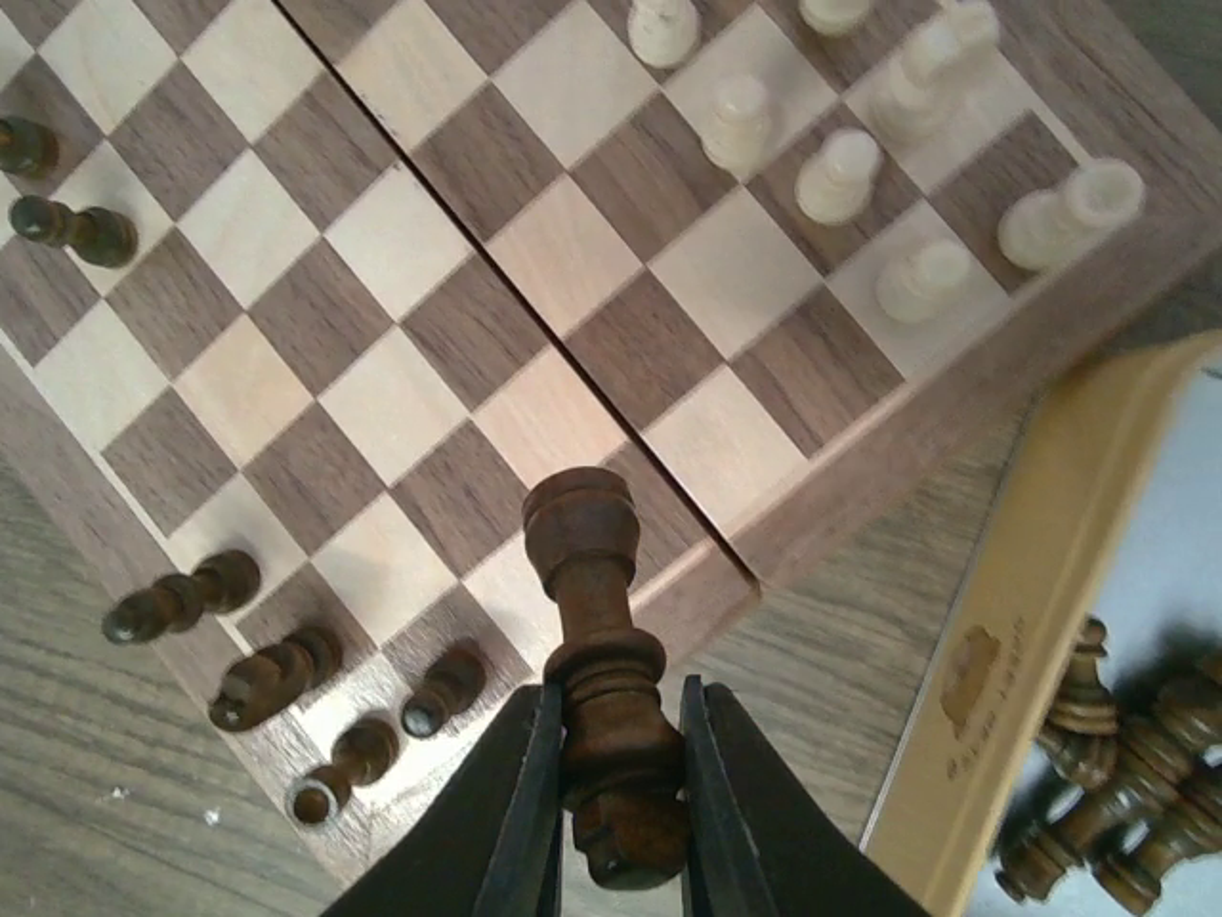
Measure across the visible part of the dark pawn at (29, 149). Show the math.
True size ≈ 1.4 cm
Opposite edges: (29, 121), (29, 176)
Apparent size = 176 − 121 = 55 px
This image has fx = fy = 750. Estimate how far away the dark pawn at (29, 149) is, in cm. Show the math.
Distance = focal length × true size / apparent size = 750 × 1.4 / 55 = 19.1 cm
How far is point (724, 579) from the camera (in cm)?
18.5
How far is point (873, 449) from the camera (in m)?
0.178
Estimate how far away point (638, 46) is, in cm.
17.6
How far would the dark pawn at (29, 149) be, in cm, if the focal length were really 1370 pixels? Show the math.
Distance = focal length × true size / apparent size = 1370 × 1.4 / 55 = 34.9 cm
